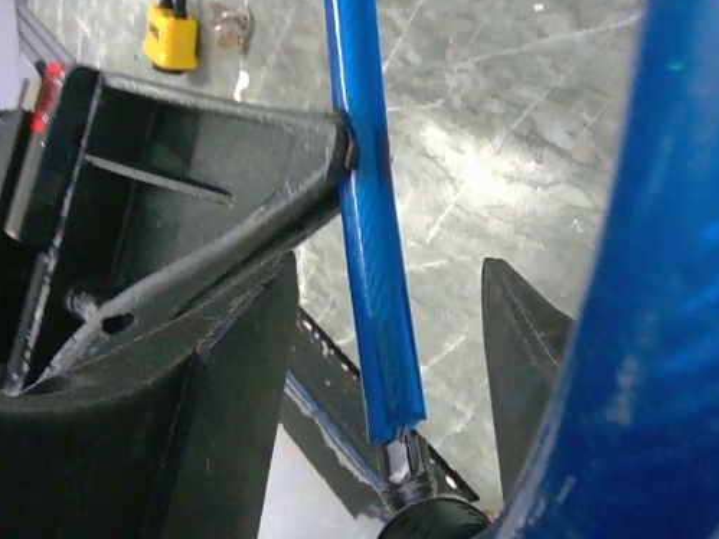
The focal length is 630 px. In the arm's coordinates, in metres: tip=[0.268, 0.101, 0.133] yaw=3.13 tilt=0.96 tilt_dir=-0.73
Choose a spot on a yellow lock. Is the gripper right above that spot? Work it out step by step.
Yellow lock: pixel (172, 30)
Going straight down, the gripper lands at: (641, 173)
Error right in the image ~ -0.337 m
Error up in the image ~ 0.040 m
Image right, in the arm's axes = (cos(yaw), sin(yaw)) = (cos(3.13), sin(3.13)) = (-1.000, 0.012)
Image up, in the arm's axes = (-sin(yaw), cos(yaw)) = (-0.012, -1.000)
Move = error right * image right + error up * image up = -0.337 * (-1.000, 0.012) + 0.040 * (-0.012, -1.000) = (0.337, -0.044) m
New position = tip + move = (0.268, 0.101) + (0.337, -0.044) = (0.605, 0.057) m
Length of the move = sqrt(0.337**2 + (-0.044)**2) = 0.340 m
Lined up (within 0.02 m)? 0.340 >= 0.02, so no
